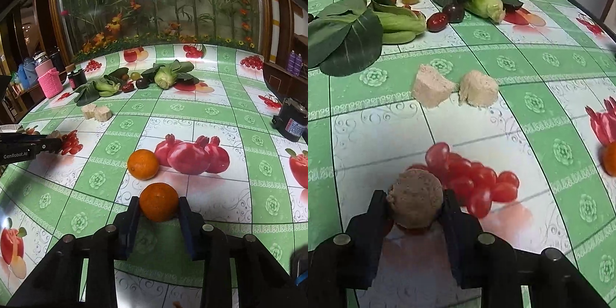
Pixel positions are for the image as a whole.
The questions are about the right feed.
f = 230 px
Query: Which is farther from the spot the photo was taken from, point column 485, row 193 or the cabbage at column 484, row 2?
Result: The cabbage at column 484, row 2 is the more distant one.
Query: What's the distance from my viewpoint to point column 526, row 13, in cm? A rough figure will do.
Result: Roughly 29 cm from the viewpoint.
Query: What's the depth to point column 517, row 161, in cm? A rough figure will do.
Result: It's 16 cm away.
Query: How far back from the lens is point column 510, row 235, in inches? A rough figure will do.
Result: About 5 in from the camera.
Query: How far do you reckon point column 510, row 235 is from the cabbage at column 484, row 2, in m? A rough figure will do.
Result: My estimate is 0.24 m.
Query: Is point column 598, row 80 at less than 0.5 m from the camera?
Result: yes
